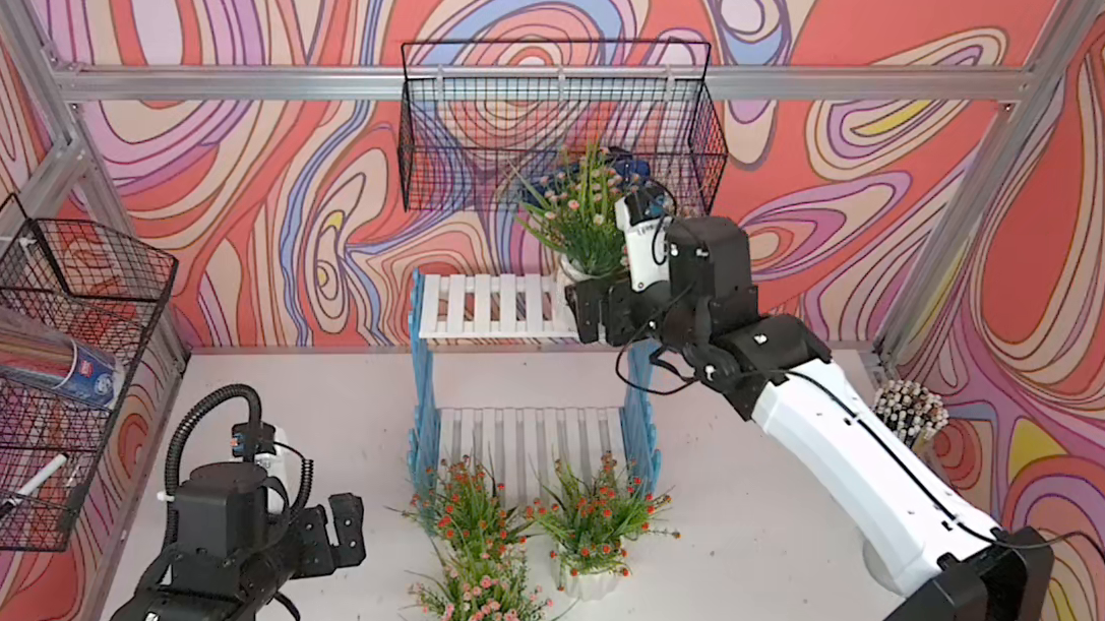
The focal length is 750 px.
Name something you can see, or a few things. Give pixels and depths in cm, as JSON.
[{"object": "white pen in basket", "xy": [59, 461], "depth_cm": 76.3}]
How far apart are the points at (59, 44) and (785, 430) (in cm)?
91.9
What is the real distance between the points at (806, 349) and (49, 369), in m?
0.694
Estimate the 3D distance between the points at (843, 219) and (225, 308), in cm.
96.0
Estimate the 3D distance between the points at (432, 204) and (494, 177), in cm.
9.9
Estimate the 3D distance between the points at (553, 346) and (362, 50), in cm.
54.1
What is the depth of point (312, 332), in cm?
123.9
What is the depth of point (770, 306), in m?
1.216
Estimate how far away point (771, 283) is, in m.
1.153
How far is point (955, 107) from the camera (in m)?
0.963
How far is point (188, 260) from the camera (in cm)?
112.7
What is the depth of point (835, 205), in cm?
107.0
